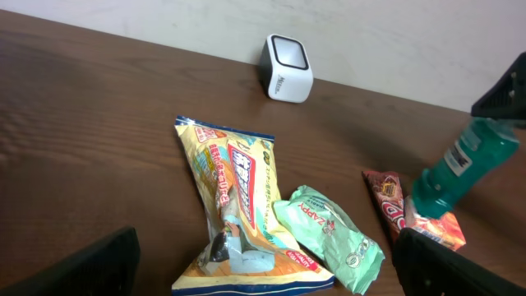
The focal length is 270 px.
| L/R of the red snack bar seen at 387,200 w.r.t. gripper | Right. |
| the red snack bar seen at 387,200 distance from lens | 14.1 inches. |
| distance, fingertips to the bottle seen at 459,171 | 12.0 inches. |
| fingertip-to-scanner seen at 286,67 lateral offset | 1.5 inches right. |
